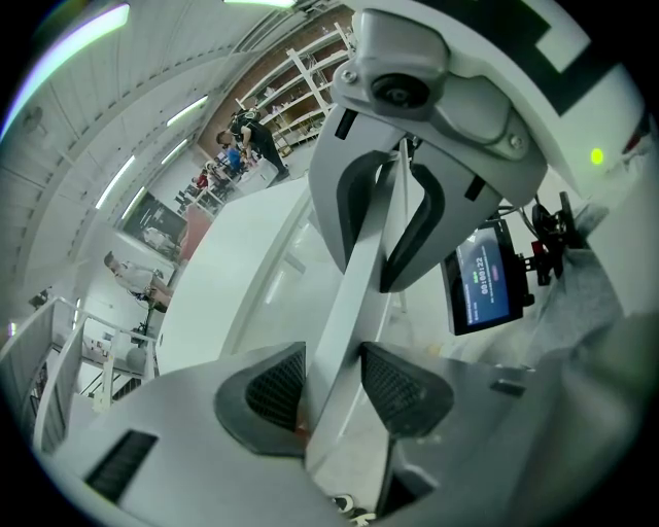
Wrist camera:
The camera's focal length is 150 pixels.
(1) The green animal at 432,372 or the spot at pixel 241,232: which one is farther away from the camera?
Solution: I'd need a view that shows the green animal, and this one doesn't.
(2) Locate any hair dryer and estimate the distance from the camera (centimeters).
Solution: I don't see any hair dryer in this image.
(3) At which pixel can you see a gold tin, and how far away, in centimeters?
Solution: I'd need a view that shows the gold tin, and this one doesn't.
